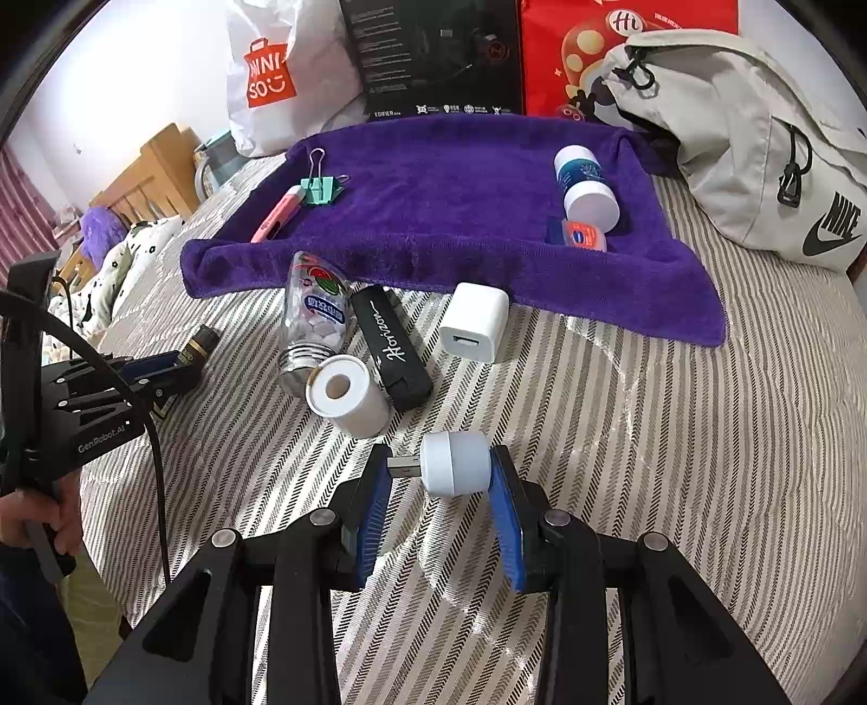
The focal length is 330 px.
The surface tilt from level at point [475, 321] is 2°.
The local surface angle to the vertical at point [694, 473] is 90°.
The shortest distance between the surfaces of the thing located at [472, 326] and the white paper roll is 3.6 centimetres.
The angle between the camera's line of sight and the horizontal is 56°.
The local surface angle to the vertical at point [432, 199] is 89°.
